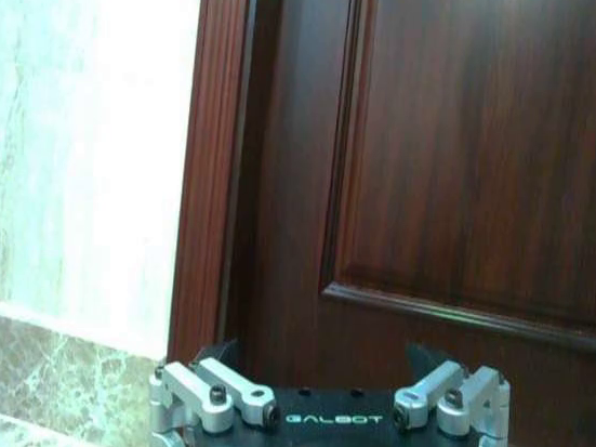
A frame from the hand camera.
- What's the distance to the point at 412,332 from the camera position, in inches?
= 20.8
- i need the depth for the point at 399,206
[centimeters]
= 54.0
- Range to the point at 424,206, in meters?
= 0.534
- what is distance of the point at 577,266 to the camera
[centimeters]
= 49.3
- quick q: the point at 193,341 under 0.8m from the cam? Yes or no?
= Yes.
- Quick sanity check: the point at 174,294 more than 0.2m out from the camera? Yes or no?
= Yes.
